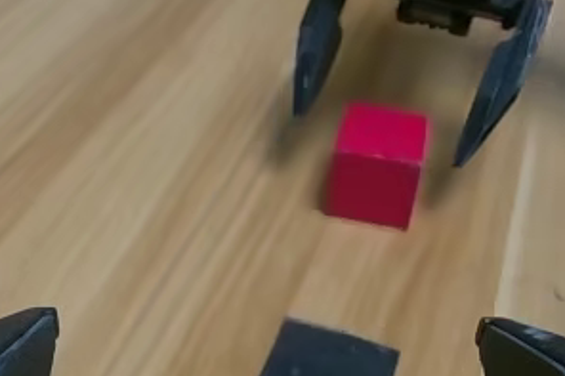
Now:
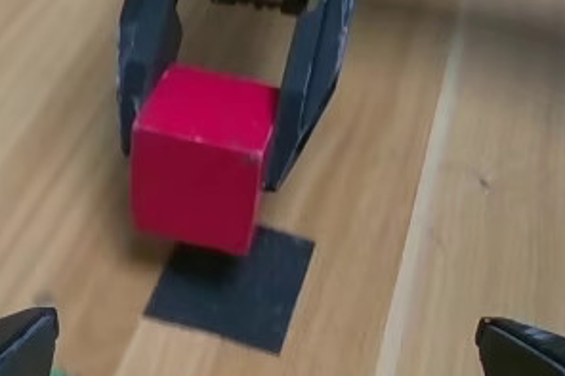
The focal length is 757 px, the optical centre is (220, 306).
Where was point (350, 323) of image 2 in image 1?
out of view
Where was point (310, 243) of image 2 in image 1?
[394, 352]
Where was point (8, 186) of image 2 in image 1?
[116, 296]
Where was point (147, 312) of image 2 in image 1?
out of view
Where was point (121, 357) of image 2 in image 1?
out of view
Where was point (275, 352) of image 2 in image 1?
out of view
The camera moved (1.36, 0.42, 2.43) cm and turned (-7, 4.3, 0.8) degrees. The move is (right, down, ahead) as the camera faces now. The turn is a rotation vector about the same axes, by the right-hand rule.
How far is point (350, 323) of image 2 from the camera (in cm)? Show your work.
Same point in image 1: out of view, so can't triangulate
Depth by eye: about 25.9 cm
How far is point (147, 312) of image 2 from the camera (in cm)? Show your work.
Same point in image 1: out of view, so can't triangulate
Depth by eye: about 25.9 cm
